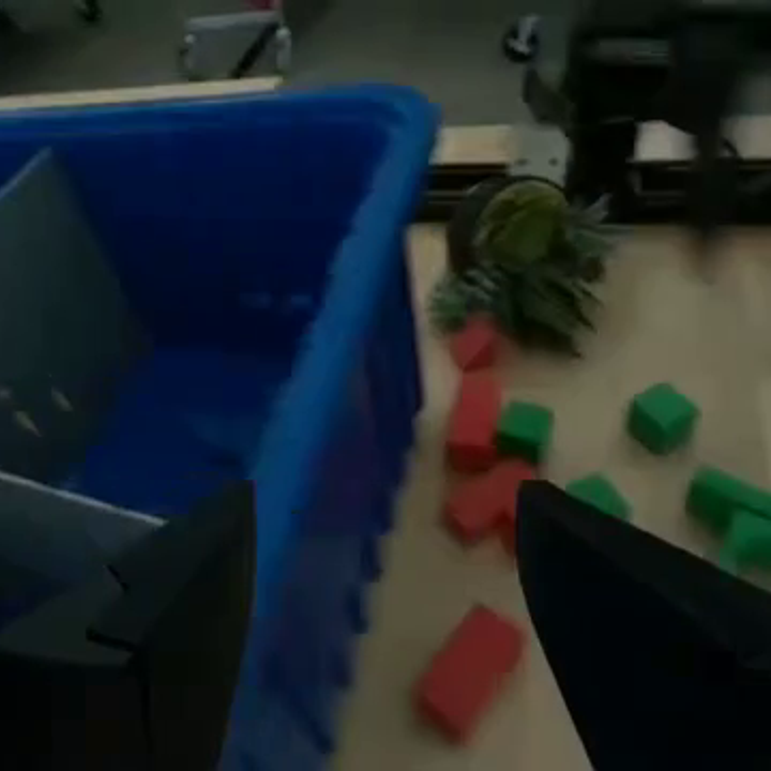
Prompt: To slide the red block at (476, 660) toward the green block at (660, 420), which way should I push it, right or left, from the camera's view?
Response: Right

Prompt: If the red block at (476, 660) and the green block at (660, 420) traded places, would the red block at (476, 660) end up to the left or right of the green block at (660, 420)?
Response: Right

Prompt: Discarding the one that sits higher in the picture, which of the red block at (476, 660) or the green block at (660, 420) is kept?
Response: The red block

